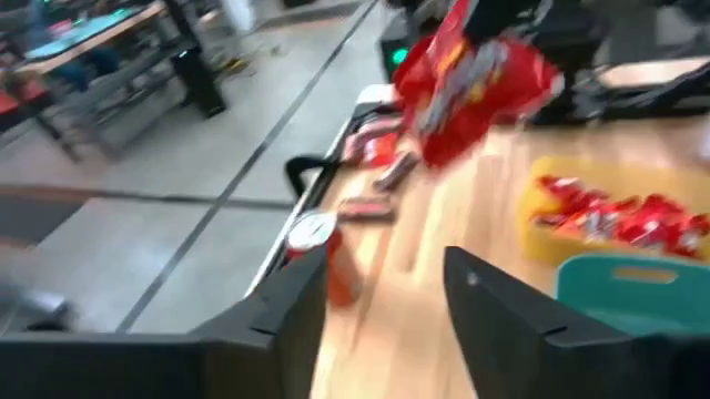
Input: Looking at a transparency of this image from the side where it reads correctly, is the red candy packet at (534, 77) to the right or left? Return JSON.
Output: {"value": "right"}
Input: Which vertical edge of the picture, right or left, is furthest from the red candy packet at (534, 77)? Return JSON.
Output: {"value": "left"}
